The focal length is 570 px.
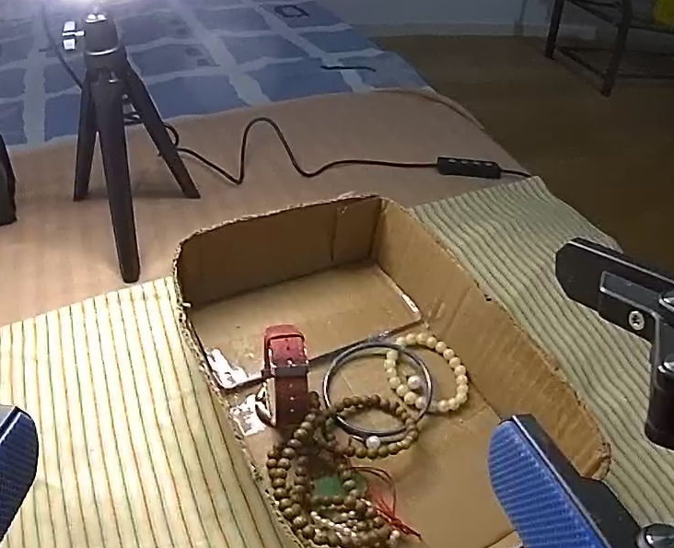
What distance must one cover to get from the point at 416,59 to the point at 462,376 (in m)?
1.553

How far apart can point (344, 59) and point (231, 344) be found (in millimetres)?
595

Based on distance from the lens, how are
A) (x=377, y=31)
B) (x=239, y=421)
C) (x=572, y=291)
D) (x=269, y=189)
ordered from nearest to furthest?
(x=572, y=291) < (x=239, y=421) < (x=269, y=189) < (x=377, y=31)

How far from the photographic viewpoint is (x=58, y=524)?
265 millimetres

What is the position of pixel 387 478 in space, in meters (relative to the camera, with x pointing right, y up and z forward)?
(0.031, -0.117, 0.311)

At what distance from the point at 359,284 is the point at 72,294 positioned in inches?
8.68

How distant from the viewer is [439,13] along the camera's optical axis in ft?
6.185

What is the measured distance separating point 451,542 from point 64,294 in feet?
1.066

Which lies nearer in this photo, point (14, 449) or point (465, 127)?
point (14, 449)

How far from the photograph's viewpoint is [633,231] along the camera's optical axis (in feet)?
3.707

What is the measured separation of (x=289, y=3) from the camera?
3.503ft

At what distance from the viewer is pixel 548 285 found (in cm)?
45.4

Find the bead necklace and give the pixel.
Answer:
(340, 505)

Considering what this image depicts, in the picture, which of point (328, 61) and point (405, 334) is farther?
point (328, 61)

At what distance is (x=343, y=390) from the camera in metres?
0.359

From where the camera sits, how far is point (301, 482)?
11.56 inches

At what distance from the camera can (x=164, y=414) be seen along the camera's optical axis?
1.093 ft

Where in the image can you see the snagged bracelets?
(427, 380)

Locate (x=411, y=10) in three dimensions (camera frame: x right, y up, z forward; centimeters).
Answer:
(28.3, 91.8, 183.8)

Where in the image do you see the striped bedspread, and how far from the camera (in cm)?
(110, 431), 31.8 cm
